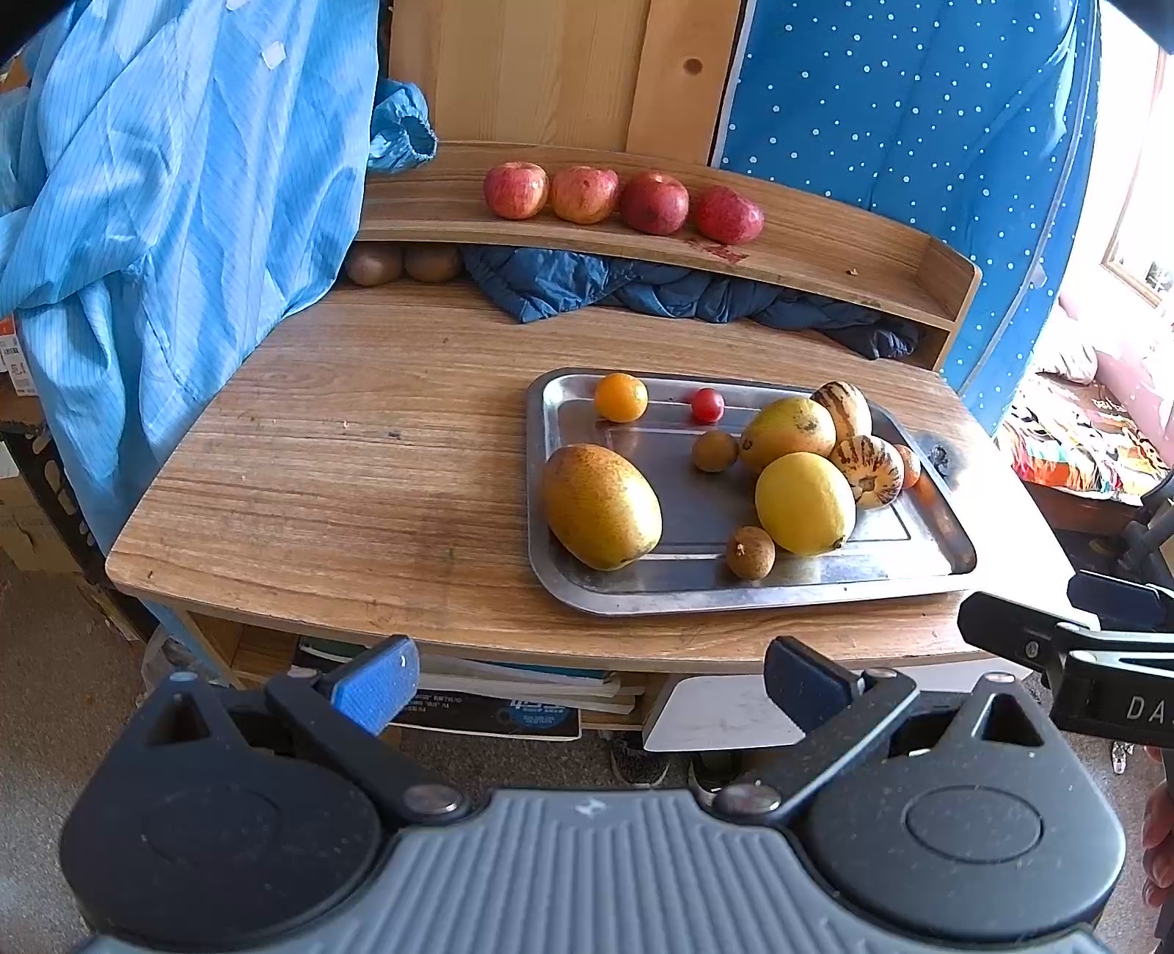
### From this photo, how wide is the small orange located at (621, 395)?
1.4 in

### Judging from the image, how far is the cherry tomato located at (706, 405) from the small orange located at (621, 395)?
2.7 in

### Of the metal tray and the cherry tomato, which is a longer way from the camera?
the cherry tomato

